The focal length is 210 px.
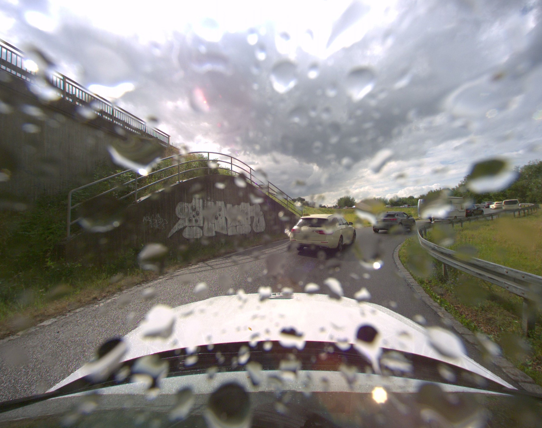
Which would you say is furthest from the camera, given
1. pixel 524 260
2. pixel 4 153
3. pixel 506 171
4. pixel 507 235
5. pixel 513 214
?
pixel 506 171

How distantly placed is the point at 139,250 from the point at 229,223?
5149mm

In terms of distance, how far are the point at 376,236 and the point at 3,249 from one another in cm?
1516

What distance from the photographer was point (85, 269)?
5.53 m

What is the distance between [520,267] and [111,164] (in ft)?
54.5

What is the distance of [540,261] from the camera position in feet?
18.1

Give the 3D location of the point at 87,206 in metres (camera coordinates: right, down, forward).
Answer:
(-5.63, -0.22, 6.45)

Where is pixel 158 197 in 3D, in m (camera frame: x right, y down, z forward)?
(-4.29, -0.61, 8.00)

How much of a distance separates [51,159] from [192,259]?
7.54 metres

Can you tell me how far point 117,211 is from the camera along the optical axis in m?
6.86

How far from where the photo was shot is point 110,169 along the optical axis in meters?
9.20

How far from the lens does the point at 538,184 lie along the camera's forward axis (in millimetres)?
49910

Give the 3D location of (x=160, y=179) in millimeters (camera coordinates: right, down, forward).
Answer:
(-5169, -1587, 9844)

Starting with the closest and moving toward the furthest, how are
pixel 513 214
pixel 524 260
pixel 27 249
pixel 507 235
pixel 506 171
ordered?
pixel 27 249 < pixel 524 260 < pixel 507 235 < pixel 513 214 < pixel 506 171

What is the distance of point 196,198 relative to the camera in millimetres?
9859

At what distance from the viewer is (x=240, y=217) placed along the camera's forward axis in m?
12.5

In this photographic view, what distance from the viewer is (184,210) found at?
910cm

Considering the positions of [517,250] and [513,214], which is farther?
[513,214]

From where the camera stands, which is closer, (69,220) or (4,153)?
(69,220)

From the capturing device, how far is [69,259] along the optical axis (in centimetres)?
531

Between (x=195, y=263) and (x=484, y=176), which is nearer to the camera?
(x=195, y=263)

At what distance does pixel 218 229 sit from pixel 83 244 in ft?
18.9

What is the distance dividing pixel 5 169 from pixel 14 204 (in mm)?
1238
